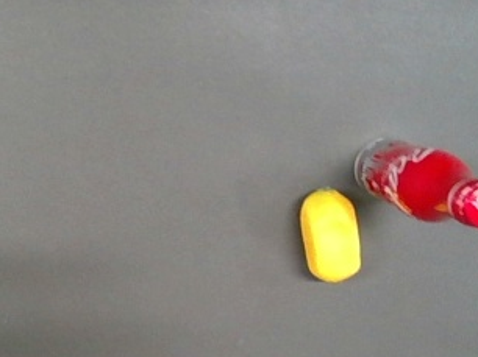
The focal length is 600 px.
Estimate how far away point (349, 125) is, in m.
0.520
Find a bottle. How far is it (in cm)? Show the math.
Location: (424, 181)
Endpoints: (415, 217), (447, 153)
Span in the image = sqrt((447 - 415)^2 + (217 - 153)^2) = 72 px
Real span ≈ 5.0 cm
Depth = focal length * real span / span in the image = 600 * 5.0 / 72 = 41.7 cm
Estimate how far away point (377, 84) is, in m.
0.511
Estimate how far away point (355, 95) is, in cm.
51.4
